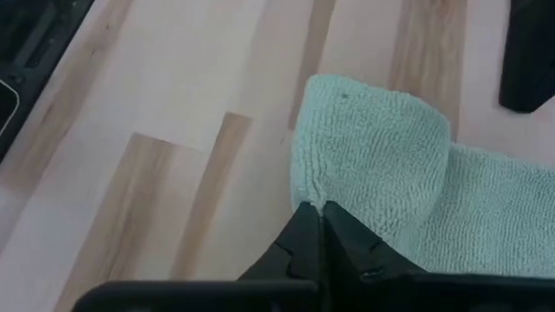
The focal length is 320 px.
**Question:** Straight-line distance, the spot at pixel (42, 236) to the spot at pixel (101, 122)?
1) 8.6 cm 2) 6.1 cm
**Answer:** 2)

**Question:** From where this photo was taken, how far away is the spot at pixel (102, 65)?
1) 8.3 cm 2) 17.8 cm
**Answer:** 2)

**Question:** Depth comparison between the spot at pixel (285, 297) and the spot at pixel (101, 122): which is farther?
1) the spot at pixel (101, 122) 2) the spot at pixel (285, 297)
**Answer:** 1)

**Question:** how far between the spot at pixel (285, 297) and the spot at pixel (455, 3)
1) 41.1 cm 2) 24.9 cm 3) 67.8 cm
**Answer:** 2)

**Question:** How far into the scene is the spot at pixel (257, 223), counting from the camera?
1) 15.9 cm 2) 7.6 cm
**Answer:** 1)

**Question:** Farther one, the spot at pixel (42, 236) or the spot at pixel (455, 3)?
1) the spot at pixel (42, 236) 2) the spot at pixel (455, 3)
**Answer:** 2)

